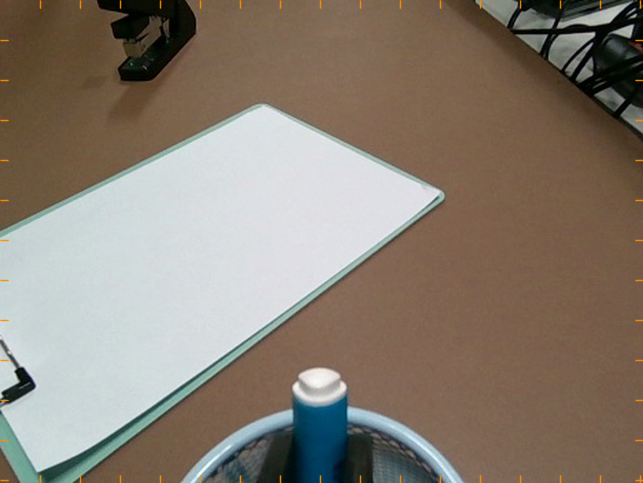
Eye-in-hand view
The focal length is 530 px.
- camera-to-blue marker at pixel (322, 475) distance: 14.5 centimetres.
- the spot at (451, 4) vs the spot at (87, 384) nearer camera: The spot at (87, 384).
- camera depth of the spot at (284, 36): 63.7 centimetres.
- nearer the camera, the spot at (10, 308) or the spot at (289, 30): The spot at (10, 308).
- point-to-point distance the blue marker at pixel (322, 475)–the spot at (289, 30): 59.6 centimetres.
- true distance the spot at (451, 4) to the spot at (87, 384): 60.3 centimetres.
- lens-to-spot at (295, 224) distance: 37.8 centimetres.
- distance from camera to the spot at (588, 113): 45.4 centimetres.
